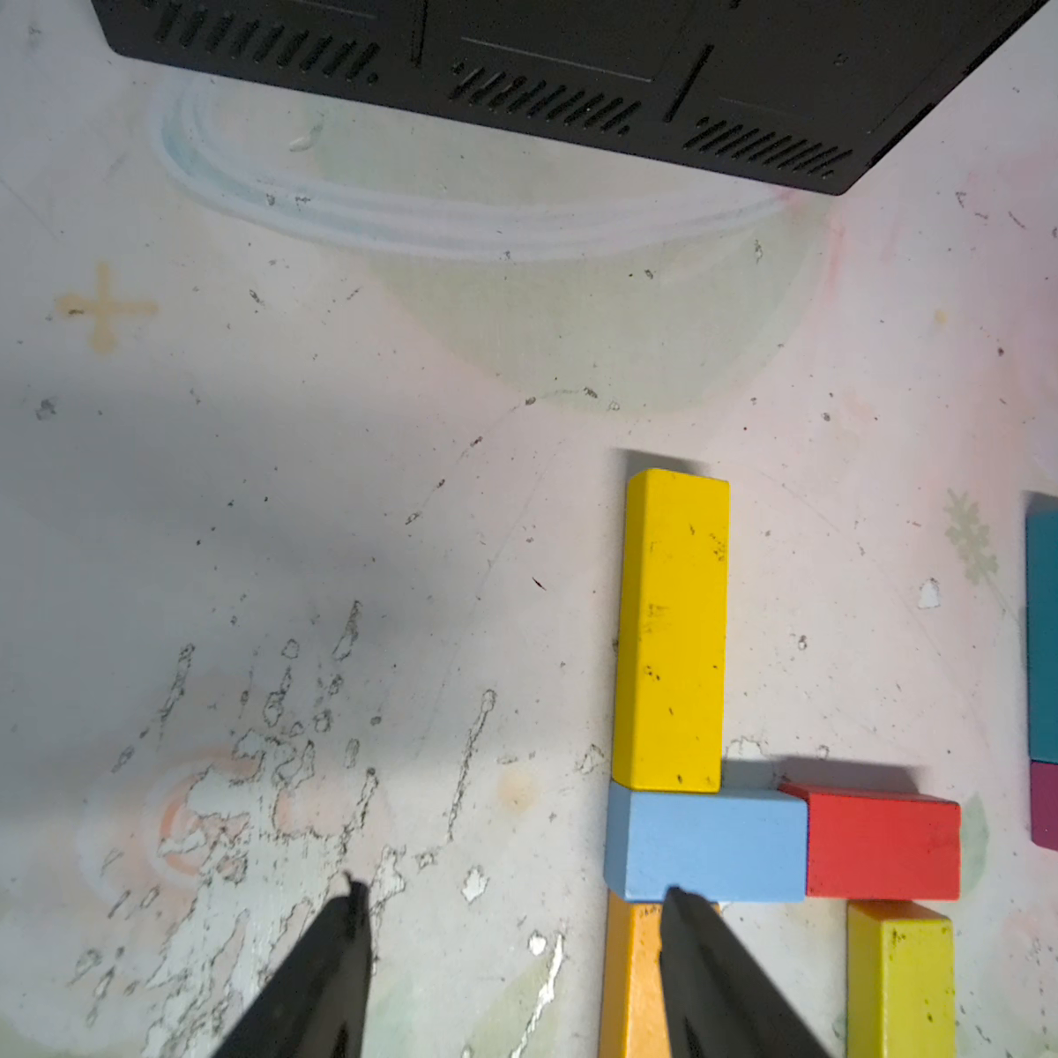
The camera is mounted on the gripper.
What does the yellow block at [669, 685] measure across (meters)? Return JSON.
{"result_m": 0.033}
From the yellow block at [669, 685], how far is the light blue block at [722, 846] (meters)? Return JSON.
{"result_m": 0.047}
